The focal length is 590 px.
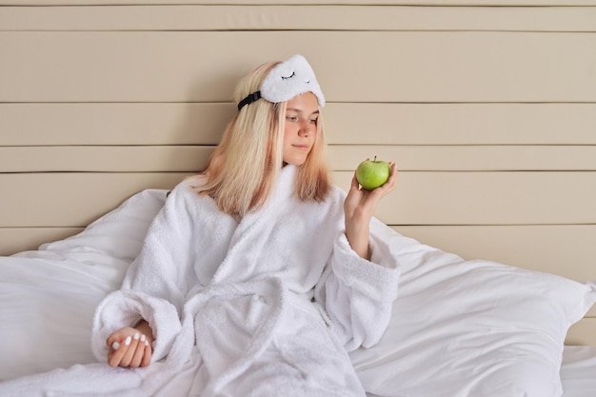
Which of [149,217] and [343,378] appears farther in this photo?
[149,217]

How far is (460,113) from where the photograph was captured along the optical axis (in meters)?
1.79

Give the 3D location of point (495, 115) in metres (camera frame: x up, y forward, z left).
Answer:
(0.25, 1.79, -0.60)

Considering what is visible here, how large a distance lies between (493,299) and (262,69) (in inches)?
33.8

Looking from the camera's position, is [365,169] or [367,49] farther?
[367,49]

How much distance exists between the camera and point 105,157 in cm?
178

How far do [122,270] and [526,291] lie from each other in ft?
3.53

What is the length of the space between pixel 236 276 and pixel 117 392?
0.42 m

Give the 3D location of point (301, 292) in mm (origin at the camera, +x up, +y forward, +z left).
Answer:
(-239, 1491, -8)

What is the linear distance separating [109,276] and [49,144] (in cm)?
48

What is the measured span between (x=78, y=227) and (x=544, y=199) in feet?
4.69

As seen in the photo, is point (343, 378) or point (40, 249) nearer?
point (343, 378)

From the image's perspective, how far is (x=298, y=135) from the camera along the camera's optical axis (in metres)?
1.59

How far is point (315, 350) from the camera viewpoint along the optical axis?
129cm

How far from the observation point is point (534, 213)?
1.81m

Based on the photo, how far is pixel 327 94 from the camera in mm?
1777

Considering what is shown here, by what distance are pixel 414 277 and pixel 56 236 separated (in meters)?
1.08

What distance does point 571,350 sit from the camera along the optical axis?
1651 mm

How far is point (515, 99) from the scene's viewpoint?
1794 millimetres

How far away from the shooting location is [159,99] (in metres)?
1.77

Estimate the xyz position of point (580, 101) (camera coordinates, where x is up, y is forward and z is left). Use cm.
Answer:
(30, 180, -86)
